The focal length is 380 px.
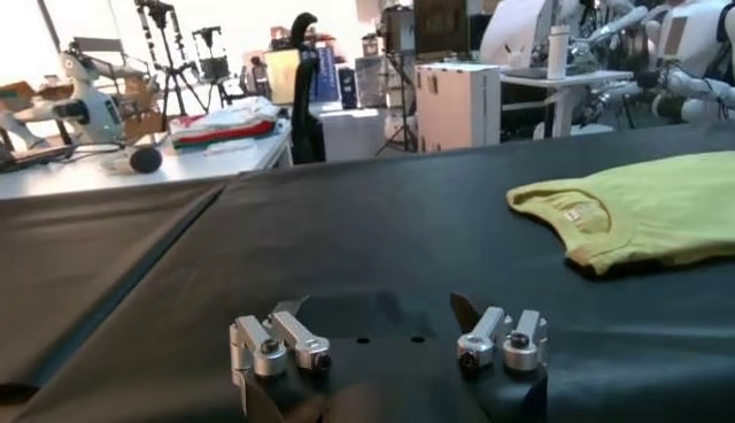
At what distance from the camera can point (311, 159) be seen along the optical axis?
6.793ft

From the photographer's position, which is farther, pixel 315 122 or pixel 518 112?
pixel 518 112

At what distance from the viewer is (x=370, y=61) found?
6248 millimetres

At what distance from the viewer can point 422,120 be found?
1.961 m

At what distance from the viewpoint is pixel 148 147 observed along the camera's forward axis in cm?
84.4

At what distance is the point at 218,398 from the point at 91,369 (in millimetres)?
120

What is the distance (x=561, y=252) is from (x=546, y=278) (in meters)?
0.053

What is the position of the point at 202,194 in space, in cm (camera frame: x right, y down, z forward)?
(-29.0, -3.1, 65.8)

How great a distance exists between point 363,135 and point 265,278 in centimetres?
428.9

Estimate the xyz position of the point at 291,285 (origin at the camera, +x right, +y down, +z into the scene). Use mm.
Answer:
(-77, 73, 378)

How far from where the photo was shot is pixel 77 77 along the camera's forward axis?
232.7 cm

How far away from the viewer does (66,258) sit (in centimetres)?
48.0

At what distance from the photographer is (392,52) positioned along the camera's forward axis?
10.644ft

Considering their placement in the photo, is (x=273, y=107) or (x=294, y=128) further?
(x=294, y=128)

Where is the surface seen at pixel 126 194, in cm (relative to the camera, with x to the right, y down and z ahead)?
(-45.3, -3.3, 70.3)

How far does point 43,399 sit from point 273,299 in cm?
17.7

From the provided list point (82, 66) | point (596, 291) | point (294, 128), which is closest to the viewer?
point (596, 291)

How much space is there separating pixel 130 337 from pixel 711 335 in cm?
45.4

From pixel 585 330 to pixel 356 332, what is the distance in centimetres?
17.6

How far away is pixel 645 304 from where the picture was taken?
30.2 centimetres

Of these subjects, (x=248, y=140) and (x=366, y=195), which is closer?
(x=366, y=195)

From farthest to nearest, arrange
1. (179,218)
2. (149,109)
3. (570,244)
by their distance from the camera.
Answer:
(149,109) → (179,218) → (570,244)

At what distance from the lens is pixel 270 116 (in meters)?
1.062
